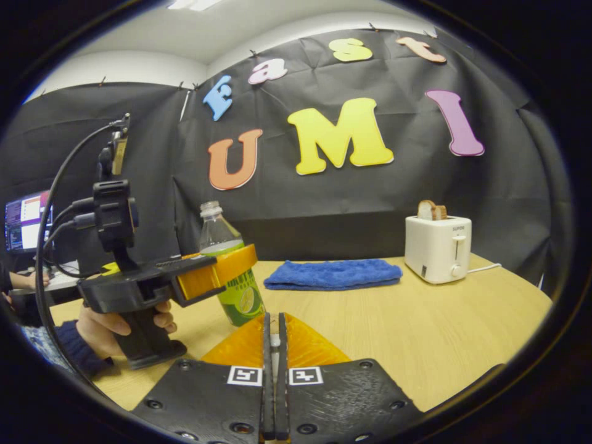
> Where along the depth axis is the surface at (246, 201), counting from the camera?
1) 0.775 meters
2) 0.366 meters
1) 0.775 meters
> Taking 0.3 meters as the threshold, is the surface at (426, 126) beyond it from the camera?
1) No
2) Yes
2) Yes
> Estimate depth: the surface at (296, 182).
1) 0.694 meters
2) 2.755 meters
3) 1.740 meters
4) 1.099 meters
1) 0.694 meters
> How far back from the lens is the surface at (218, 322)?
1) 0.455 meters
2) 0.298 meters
2) 0.298 meters
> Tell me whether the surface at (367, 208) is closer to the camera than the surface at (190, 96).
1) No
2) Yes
2) Yes
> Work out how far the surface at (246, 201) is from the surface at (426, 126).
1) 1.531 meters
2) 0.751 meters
2) 0.751 meters
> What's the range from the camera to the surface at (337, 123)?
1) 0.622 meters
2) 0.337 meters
1) 0.622 meters
